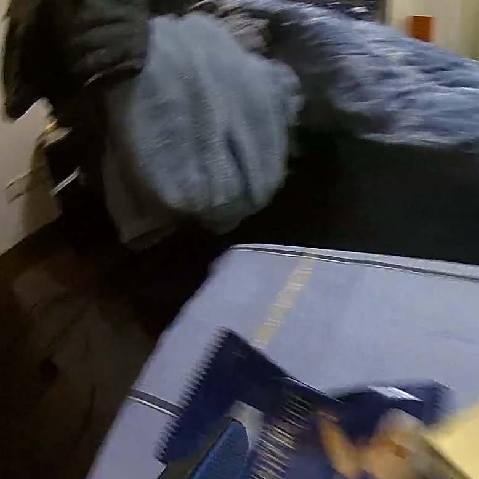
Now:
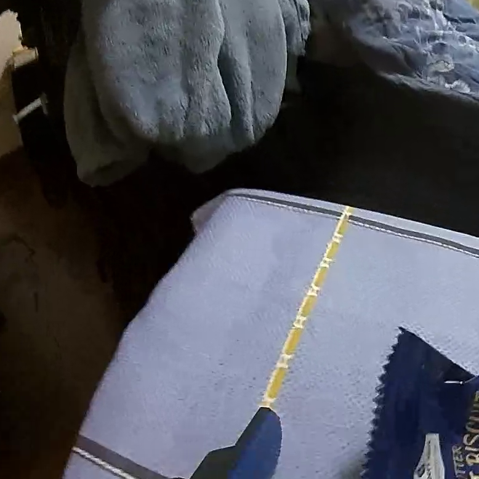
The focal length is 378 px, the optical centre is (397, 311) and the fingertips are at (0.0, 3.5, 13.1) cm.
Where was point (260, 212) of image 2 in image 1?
[251, 259]
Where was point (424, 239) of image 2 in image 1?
[368, 264]
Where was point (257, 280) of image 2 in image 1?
[240, 314]
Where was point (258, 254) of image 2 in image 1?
[244, 293]
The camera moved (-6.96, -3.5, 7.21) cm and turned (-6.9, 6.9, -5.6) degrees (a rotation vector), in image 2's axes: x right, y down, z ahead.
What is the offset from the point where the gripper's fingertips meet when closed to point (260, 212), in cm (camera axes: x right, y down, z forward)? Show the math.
Match in image 1: (251, 259)
Lens distortion: significant, but it mostly cancels in the depth
With the camera's turn undone = (251, 259) rotated by (6.9, -6.9, 5.6) degrees = (200, 190)
Disparity in x = 200 - 260 = -60 px
Pixels from centre = 200 - 397 = -197 px
Depth = (focal length * move right - pixels from centre * move ahead) / disparity = (378 * (-6.96) - (-197) * 7.21) / (-60) = (-2630.88 - (-1420.37)) / (-60) = -1210.51 / (-60) = 20.2 cm
Right of the camera ~ -7.9 cm
Down from the camera ~ -5.7 cm
From the fingertips = (right, down, depth) - fingertips = (-7.9, -5.7, 20.2) - (0.0, 3.5, 13.1) = (-7.9, -9.2, 7.1) cm
Would the fingertips close on that exact spot? no
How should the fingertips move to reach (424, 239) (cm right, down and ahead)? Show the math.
Match in image 1: (368, 264)
Lens distortion: small
With the camera's turn undone = (368, 264) rotated by (6.9, -6.9, 5.6) degrees = (328, 211)
Disparity in x = 328 - 424 = -96 px
Pixels from centre = 328 - 397 = -69 px
Depth = (focal length * move right - pixels from centre * move ahead) / disparity = (378 * (-6.96) - (-69) * 7.21) / (-96) = (-2630.88 - (-497.49)) / (-96) = -2133.39 / (-96) = 22.2 cm
Right of the camera = (x - centre x) * depth / focal length = (424 - 397) * 22.2 / 378 = 1.6 cm
Down from the camera = (y - centre y) * depth / focal length = (239 - 311) * 22.2 / 378 = -4.2 cm
From the fingertips = (right, down, depth) - fingertips = (1.6, -4.2, 22.2) - (0.0, 3.5, 13.1) = (1.6, -7.7, 9.1) cm
Would the fingertips close on that exact spot? no
